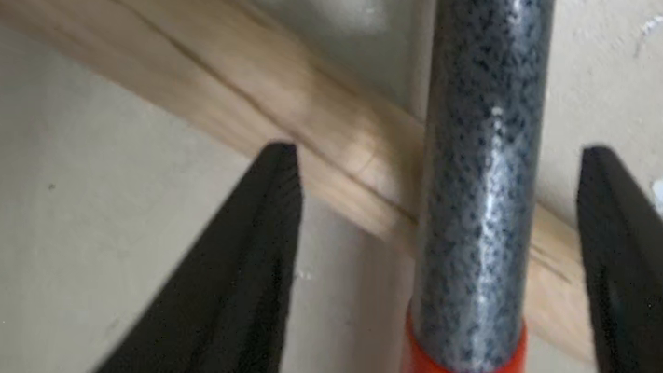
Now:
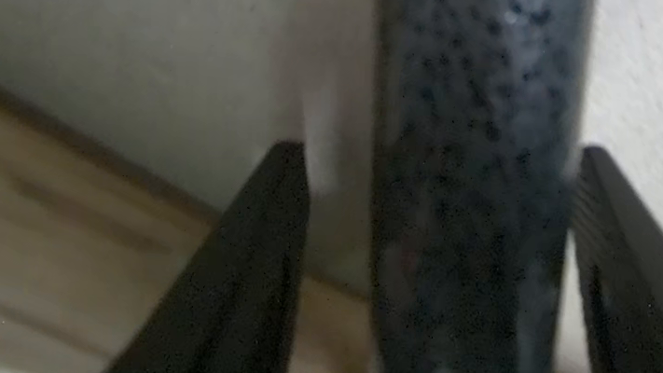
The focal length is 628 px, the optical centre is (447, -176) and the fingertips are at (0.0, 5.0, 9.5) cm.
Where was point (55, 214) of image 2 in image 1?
out of view
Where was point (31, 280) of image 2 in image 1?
[197, 26]
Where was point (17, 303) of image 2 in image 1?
[188, 42]
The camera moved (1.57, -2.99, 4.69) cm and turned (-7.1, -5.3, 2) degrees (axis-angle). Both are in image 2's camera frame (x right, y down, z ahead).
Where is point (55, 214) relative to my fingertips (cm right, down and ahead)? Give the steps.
In image 1: out of view, so can't triangulate
Estimated depth ≈ 8.5 cm
Right of the camera ≈ -5.3 cm
Down from the camera ≈ 5.0 cm
Offset = (right, down, depth) - fingertips = (-5.3, 5.0, 8.5) - (0.0, 5.0, 9.5) = (-5.3, 0.0, -1.0) cm
Between the fingers? no
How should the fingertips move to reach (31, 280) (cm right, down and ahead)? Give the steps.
In image 1: (197, 26)
Lens distortion: small
With the camera's turn undone = (197, 26) rotated by (7.1, 5.3, -2) degrees = (274, -55)
Disparity in y = -55 - 280 = -335 px
Pixels from centre = -55 - (-176) = 121 px
Depth = (focal length · move down - pixels from centre · move ahead) / disparity = (628 · (-2.99) - 121 · 4.69) / (-335) = (-1877.72 - 567.49) / (-335) = -2445.21 / (-335) = 7.3 cm
Right of the camera ≈ -4.9 cm
Down from the camera ≈ 5.0 cm
Offset = (right, down, depth) - fingertips = (-4.9, 5.0, 7.3) - (0.0, 5.0, 9.5) = (-4.9, 0.0, -2.2) cm
Between the fingers? maybe
